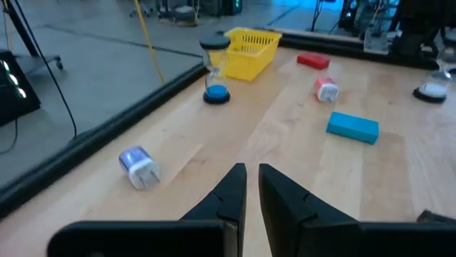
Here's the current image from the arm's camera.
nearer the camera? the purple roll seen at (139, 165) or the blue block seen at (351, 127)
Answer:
Going with the purple roll.
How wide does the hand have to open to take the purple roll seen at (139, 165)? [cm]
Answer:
About 3 cm.
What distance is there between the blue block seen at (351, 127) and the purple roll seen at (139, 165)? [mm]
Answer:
Around 265 mm.
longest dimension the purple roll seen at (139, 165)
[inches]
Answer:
Approximately 2 in.
